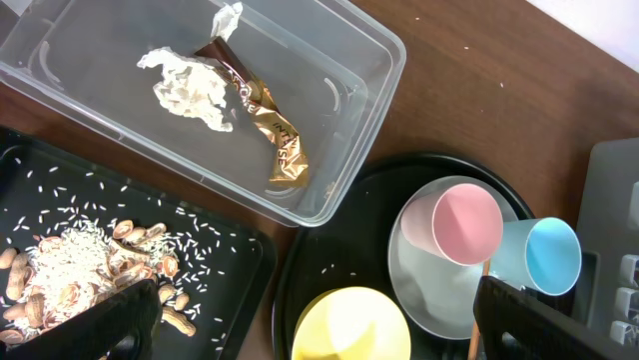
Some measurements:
If one arm comes in from the left edge of the photo and another from the right, which arm is nearer to the pink cup, right or left? Right
Camera's-eye view: which sideways move, left or right, would risk hitting the pink cup? Right
